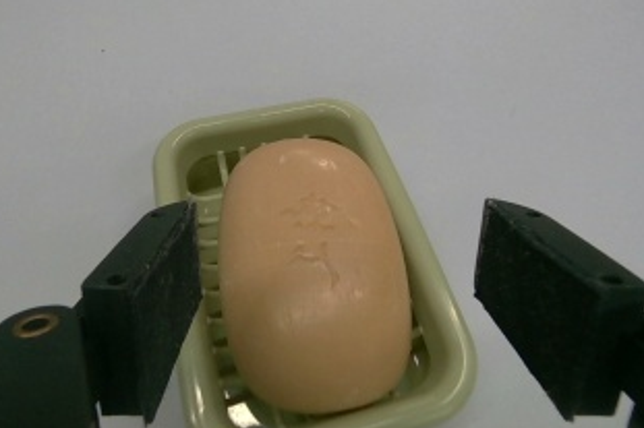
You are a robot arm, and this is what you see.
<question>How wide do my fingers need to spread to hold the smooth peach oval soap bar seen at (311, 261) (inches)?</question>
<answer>It measures about 2.1 inches.</answer>
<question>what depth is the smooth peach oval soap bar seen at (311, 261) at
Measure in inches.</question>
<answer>Around 4.9 inches.</answer>
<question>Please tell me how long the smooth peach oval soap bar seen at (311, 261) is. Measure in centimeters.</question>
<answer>It measures roughly 8.5 centimeters.</answer>
